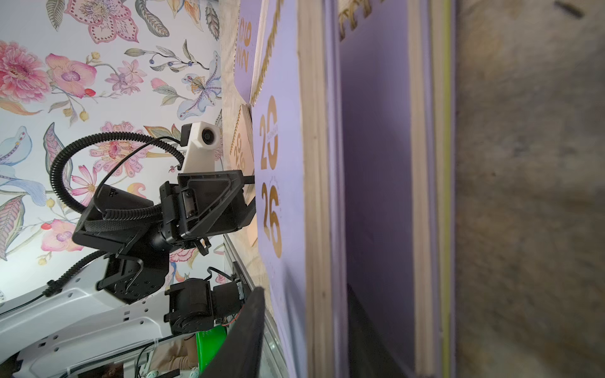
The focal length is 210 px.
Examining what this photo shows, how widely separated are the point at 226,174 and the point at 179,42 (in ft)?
2.072

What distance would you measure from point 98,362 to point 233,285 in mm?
229

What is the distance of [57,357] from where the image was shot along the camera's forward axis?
310 mm

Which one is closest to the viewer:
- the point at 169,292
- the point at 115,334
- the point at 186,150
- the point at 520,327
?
the point at 520,327

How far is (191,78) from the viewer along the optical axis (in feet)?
2.226

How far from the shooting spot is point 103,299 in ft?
0.926

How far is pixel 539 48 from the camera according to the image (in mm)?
71

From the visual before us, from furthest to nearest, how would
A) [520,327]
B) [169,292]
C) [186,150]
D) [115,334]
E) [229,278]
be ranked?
[229,278] > [169,292] > [115,334] > [186,150] > [520,327]

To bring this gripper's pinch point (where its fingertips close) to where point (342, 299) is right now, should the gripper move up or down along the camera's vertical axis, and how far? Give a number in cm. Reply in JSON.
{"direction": "up", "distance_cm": 1.8}

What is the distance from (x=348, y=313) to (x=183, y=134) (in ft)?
0.921

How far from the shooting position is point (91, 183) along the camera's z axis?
59.4 cm

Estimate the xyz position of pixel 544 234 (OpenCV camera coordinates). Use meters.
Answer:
(0.086, 0.017, 0.073)

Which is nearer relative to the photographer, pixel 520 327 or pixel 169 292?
pixel 520 327

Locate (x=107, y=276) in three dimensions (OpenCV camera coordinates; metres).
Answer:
(-0.243, 0.116, 0.274)

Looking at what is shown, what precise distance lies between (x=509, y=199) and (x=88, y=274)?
41.4 centimetres

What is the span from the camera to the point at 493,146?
8.3 centimetres

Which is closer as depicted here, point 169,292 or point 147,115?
point 169,292

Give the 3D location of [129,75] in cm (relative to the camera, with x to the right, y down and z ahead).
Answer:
(-47.9, -28.5, 60.9)

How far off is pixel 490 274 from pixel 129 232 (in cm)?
32.6

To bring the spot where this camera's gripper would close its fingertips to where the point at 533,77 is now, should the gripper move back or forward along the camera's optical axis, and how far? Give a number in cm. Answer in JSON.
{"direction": "back", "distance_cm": 2.2}

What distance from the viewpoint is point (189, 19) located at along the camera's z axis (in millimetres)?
659

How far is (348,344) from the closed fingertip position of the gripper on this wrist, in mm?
31

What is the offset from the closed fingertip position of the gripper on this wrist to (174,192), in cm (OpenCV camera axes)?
(-13.8, -3.9, 14.6)

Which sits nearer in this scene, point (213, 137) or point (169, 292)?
point (213, 137)

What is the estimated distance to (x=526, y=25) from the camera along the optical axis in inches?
2.89

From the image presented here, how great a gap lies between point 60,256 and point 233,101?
2.038 ft

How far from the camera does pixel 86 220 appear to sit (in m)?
0.224
